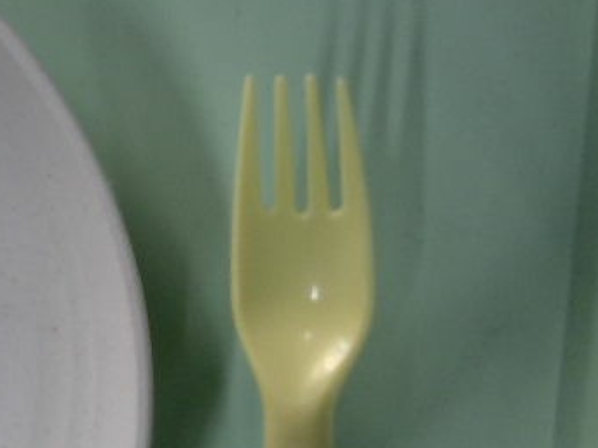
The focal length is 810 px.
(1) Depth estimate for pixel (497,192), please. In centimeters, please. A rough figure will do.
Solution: 17
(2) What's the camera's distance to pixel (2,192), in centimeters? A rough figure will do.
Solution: 16
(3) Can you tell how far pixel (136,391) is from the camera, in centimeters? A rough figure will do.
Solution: 14
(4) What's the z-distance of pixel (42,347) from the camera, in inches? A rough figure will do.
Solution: 6
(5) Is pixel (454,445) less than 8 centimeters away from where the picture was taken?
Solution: No
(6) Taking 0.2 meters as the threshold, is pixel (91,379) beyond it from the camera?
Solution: No
